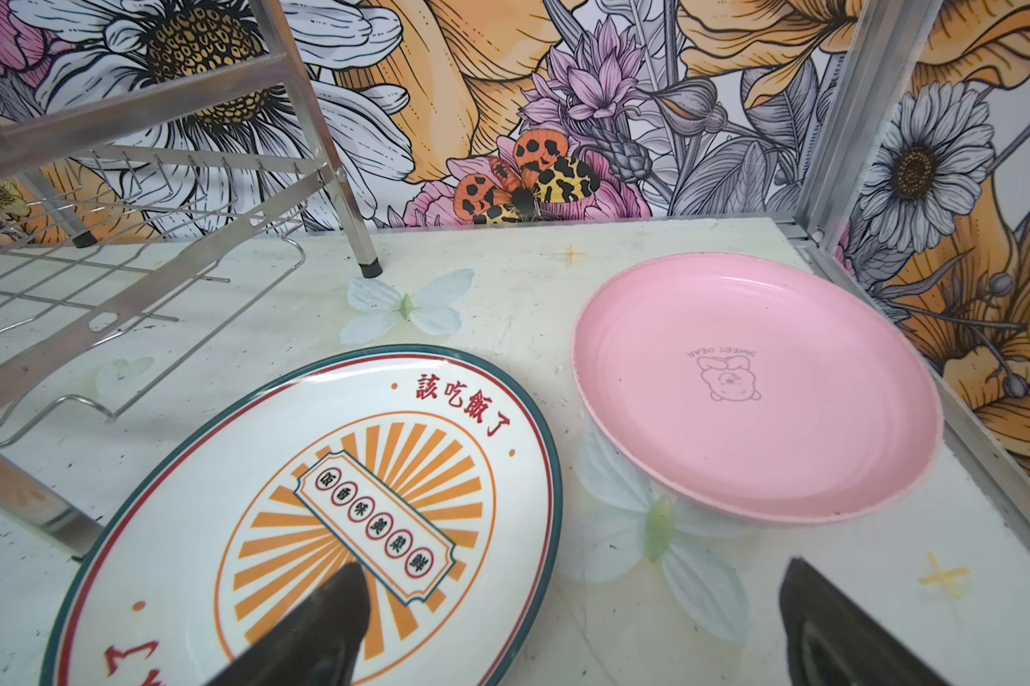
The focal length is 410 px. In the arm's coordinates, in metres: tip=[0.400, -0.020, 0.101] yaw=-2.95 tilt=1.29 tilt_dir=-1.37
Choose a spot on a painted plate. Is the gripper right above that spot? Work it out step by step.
Painted plate: at (385, 460)
Going straight down, the gripper lands at: (577, 683)
Offset right in the picture ≈ -0.102 m
Offset up in the picture ≈ 0.092 m
Picture right, in the arm's axes = (cos(yaw), sin(yaw)) = (cos(-2.95), sin(-2.95)) = (-0.982, -0.190)
Picture up, in the arm's axes = (-sin(yaw), cos(yaw)) = (0.190, -0.982)
Move = offset right * picture right + offset up * picture up = -0.102 * (-0.982, -0.190) + 0.092 * (0.190, -0.982) = (0.118, -0.071) m
New position = tip + move = (0.400, -0.020) + (0.118, -0.071) = (0.518, -0.091) m
Length of the move = sqrt(0.118^2 + (-0.071)^2) = 0.138 m
Lined up (within 0.02 m)? 0.138 >= 0.02, so no
